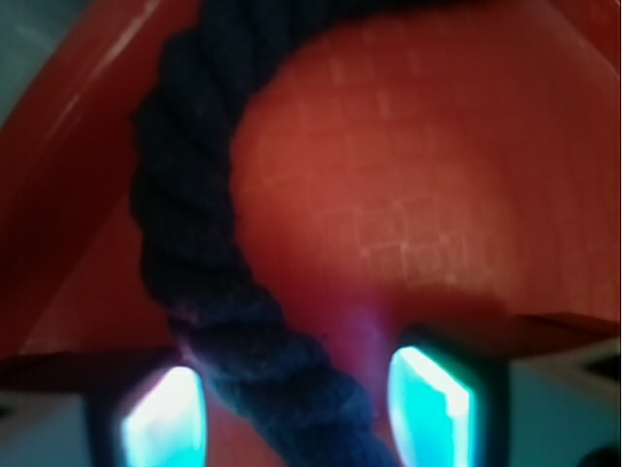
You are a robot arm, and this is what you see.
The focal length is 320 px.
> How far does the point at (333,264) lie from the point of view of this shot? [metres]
0.068 metres.
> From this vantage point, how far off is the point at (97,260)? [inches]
2.6 inches.
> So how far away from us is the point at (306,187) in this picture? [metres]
0.067 metres.
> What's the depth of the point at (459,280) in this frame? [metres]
0.069 metres.
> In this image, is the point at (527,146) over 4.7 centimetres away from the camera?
Yes.
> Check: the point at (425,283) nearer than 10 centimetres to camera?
Yes.
